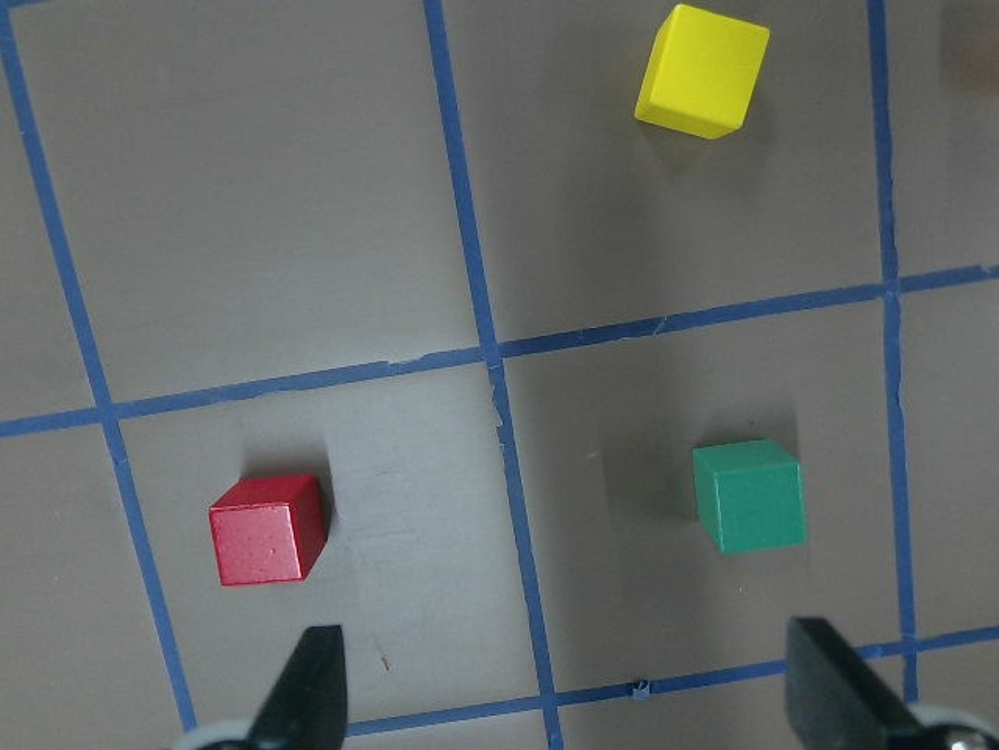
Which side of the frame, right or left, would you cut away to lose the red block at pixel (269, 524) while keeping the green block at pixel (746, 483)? Left
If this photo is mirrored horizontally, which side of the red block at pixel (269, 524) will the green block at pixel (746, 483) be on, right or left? Left
